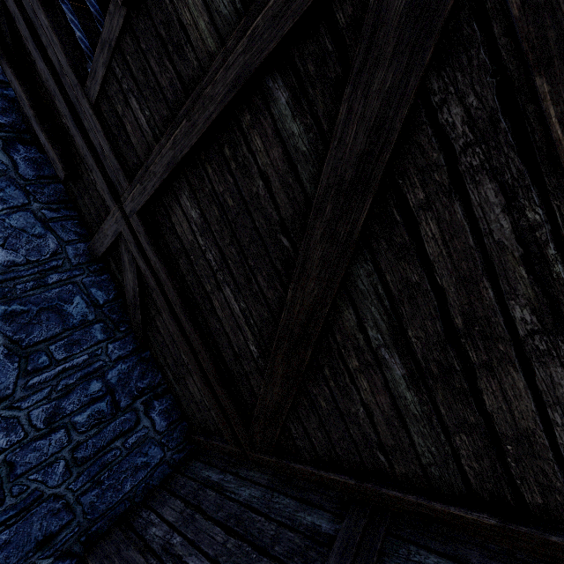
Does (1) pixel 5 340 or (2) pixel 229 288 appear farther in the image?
(1) pixel 5 340

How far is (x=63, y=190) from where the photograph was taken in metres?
3.69

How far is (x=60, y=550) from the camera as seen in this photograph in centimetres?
289

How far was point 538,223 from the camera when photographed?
1.05 metres

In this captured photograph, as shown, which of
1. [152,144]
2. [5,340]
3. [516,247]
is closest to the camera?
[516,247]

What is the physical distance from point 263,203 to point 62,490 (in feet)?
12.2

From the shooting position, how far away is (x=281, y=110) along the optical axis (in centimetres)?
150

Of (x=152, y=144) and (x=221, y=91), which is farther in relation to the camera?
(x=152, y=144)

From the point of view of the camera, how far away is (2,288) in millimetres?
3059

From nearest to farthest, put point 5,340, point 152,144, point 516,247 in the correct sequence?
point 516,247 < point 152,144 < point 5,340

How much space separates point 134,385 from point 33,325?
134 centimetres

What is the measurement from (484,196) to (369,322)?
83cm

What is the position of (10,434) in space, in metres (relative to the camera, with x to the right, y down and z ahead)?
(-2.74, 1.54, 2.84)

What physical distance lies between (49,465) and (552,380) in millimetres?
4309

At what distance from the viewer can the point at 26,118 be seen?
3.44 meters

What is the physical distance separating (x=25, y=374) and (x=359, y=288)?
3.62m

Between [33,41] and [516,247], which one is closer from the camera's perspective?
[516,247]

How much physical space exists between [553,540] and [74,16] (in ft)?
15.1

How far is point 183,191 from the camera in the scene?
2.24 m

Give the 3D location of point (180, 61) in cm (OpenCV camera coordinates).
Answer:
(-63, -136, 174)

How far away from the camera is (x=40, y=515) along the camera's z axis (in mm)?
2854

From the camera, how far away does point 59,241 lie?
11.5 feet

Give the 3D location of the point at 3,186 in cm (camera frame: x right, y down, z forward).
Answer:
(-323, -111, 328)
